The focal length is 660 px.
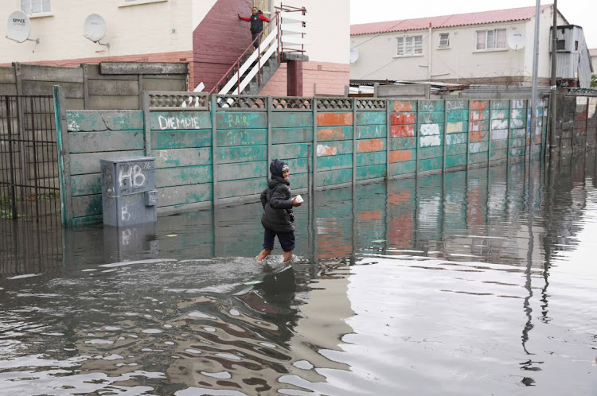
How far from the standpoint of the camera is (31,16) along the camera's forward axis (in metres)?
21.7

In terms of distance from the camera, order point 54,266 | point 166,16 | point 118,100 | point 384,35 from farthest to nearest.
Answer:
point 384,35 > point 166,16 > point 118,100 > point 54,266

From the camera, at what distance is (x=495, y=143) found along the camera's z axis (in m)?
23.7

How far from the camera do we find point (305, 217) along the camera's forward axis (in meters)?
12.5

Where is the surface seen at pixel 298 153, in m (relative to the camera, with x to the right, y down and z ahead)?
(0.01, -1.02, 15.27)

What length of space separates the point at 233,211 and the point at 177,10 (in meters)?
7.94

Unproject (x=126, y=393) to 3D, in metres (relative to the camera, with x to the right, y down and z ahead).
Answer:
(-1.16, 1.32, 4.46)

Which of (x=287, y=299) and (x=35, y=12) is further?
(x=35, y=12)

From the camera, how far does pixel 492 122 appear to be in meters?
23.3

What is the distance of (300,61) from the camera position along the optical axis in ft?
68.6

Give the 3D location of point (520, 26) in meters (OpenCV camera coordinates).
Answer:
(12.82, -9.92, 38.28)

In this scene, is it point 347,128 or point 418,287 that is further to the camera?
point 347,128

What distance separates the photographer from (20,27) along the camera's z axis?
19531 millimetres

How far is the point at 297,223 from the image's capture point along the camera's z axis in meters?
11.9

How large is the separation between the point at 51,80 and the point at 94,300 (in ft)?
27.4

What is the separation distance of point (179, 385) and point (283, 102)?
11.1m

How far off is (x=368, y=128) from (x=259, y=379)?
13.2 m

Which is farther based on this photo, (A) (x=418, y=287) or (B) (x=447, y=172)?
(B) (x=447, y=172)

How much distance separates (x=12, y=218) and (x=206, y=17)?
29.7 feet

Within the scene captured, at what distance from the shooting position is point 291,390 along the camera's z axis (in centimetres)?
457

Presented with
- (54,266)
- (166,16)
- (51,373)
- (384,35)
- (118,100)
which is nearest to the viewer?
(51,373)

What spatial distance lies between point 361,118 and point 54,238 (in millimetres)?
9237

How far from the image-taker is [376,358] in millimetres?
5176
